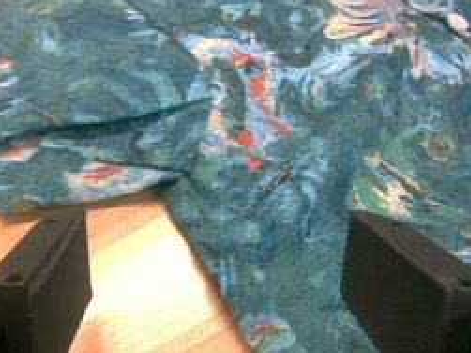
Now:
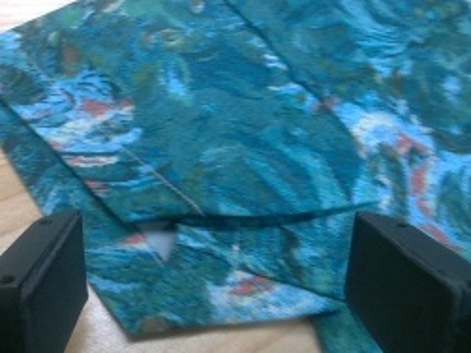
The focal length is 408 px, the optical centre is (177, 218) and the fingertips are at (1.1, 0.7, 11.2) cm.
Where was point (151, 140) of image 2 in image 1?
[25, 83]
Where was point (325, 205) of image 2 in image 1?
[164, 105]
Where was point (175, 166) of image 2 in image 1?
[42, 96]
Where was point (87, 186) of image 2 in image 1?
out of view
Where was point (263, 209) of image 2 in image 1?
[112, 115]
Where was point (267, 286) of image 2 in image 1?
[117, 170]
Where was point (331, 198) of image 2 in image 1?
[169, 99]
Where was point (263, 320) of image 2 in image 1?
[115, 195]
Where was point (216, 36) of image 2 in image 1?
[83, 1]
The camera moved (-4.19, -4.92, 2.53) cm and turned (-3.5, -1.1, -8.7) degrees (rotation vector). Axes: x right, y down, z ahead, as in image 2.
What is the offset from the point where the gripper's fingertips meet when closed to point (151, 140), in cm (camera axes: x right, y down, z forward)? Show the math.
Same point in image 1: (25, 83)
Lens distortion: small
With the camera's turn undone = (25, 83) rotated by (3.5, 1.1, 8.7) degrees = (55, 34)
Disparity in y = 34 - 140 = -106 px
Pixels from centre = 34 - 218 = -184 px
Depth = (focal length * move down - pixels from centre * move ahead) / disparity = (408 * (-4.92) - (-184) * 2.53) / (-106) = (-2007.36 - (-465.52)) / (-106) = -1541.84 / (-106) = 14.5 cm
Right of the camera = (x - centre x) * depth / focal length = (151 - 177) * 14.5 / 408 = -0.9 cm
Down from the camera = (y - centre y) * depth / focal length = (140 - 218) * 14.5 / 408 = -2.8 cm
Offset = (right, down, depth) - fingertips = (-0.9, -2.8, 14.5) - (1.1, 0.7, 11.2) = (-2.0, -3.5, 3.3) cm
Between the fingers? no
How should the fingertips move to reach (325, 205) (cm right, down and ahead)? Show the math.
Same point in image 1: (164, 105)
Lens distortion: small
With the camera's turn undone = (164, 105) rotated by (3.5, 1.1, 8.7) degrees = (191, 78)
Disparity in x = 191 - 325 = -134 px
Pixels from centre = 191 - 177 = 14 px
Depth = (focal length * move right - pixels from centre * move ahead) / disparity = (408 * (-4.19) - 14 * 2.53) / (-134) = (-1709.52 - 35.42) / (-134) = -1744.94 / (-134) = 13.0 cm
Right of the camera = (x - centre x) * depth / focal length = (325 - 177) * 13.0 / 408 = 4.7 cm
Down from the camera = (y - centre y) * depth / focal length = (205 - 218) * 13.0 / 408 = -0.4 cm
Offset = (right, down, depth) - fingertips = (4.7, -0.4, 13.0) - (1.1, 0.7, 11.2) = (3.6, -1.1, 1.8) cm
Between the fingers? no
